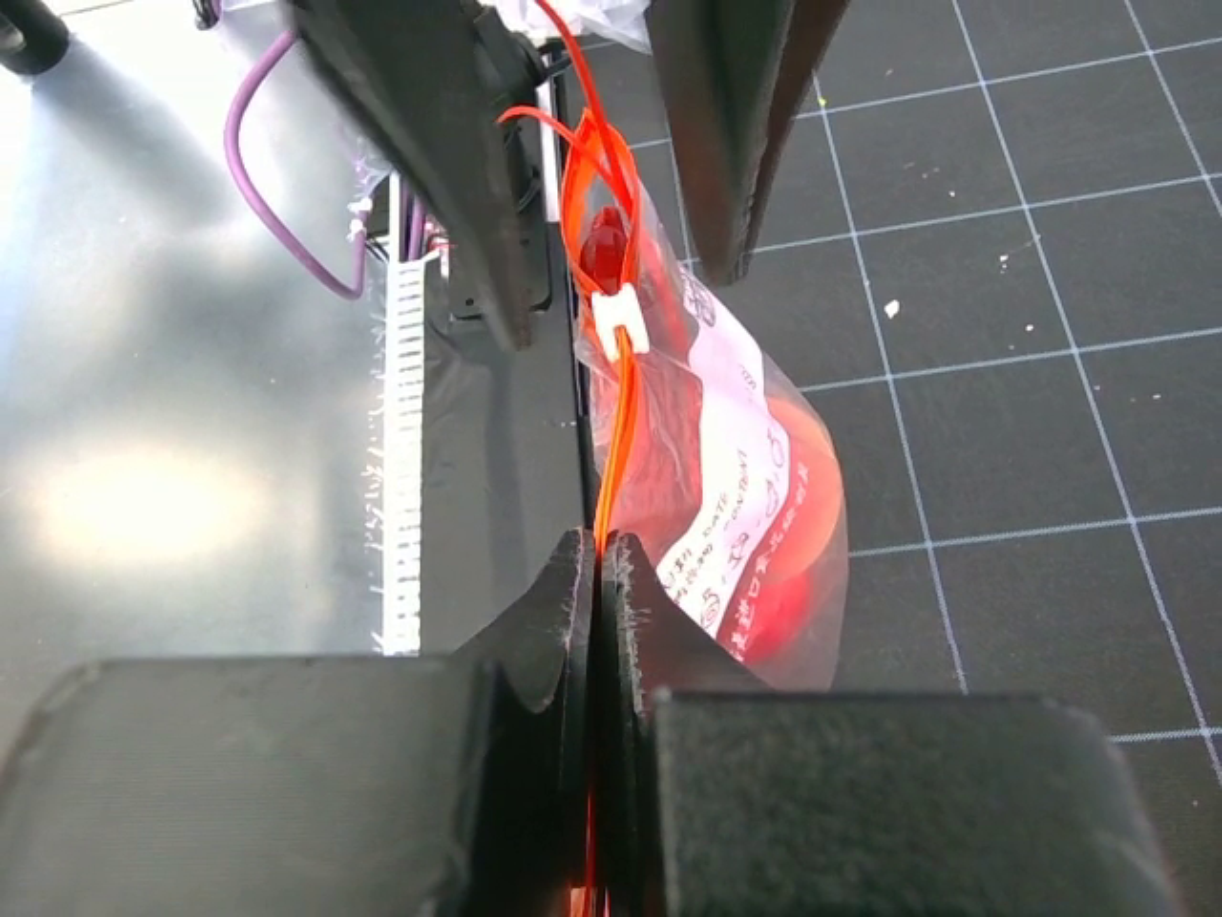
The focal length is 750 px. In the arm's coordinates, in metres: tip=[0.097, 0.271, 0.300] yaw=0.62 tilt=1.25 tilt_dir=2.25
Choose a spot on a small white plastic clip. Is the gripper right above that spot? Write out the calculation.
Small white plastic clip: pixel (617, 310)
Where the gripper would land: (683, 675)
Gap right in the picture ≈ 0.003 m
Gap up in the picture ≈ 0.053 m
Picture right, in the arm's axes = (cos(yaw), sin(yaw)) = (cos(0.62), sin(0.62)) = (0.814, 0.581)
Picture up, in the arm's axes = (-sin(yaw), cos(yaw)) = (-0.581, 0.814)
Move = gap right × picture right + gap up × picture up = 0.003 × (0.814, 0.581) + 0.053 × (-0.581, 0.814) = (-0.028, 0.045) m
Goal = tip + move = (0.097, 0.271) + (-0.028, 0.045) = (0.069, 0.316) m
Length of the move = √((-0.028)² + 0.045²) = 0.053 m
Lined up (within 0.02 m)? 0.053 ≥ 0.02, so no
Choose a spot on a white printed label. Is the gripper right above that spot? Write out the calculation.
White printed label: pixel (745, 444)
Where the gripper would land: (683, 675)
Gap right in the picture ≈ 0.031 m
Gap up in the picture ≈ 0.040 m
Picture right, in the arm's axes = (cos(yaw), sin(yaw)) = (cos(0.62), sin(0.62)) = (0.814, 0.581)
Picture up, in the arm's axes = (-sin(yaw), cos(yaw)) = (-0.581, 0.814)
Move = gap right × picture right + gap up × picture up = 0.031 × (0.814, 0.581) + 0.040 × (-0.581, 0.814) = (0.002, 0.051) m
Goal = tip + move = (0.097, 0.271) + (0.002, 0.051) = (0.099, 0.322) m
Length of the move = √(0.002² + 0.051²) = 0.051 m
Lined up (within 0.02 m)? 0.051 ≥ 0.02, so no
